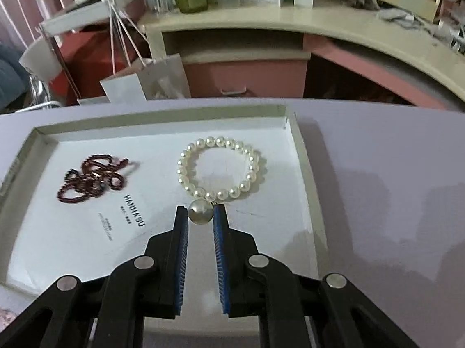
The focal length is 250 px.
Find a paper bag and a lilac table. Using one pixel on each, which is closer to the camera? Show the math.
Paper bag: pixel (148, 80), depth ≈ 54.2 cm
Lilac table: pixel (407, 191), depth ≈ 17.3 cm
Comparison: 17.3 < 54.2
Closer: lilac table
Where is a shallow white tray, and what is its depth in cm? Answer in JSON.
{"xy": [160, 119], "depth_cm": 25.2}
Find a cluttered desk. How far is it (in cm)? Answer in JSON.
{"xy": [284, 19], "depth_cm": 48.0}
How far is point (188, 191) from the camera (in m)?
0.209
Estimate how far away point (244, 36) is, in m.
0.600
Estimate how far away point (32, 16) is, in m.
0.763
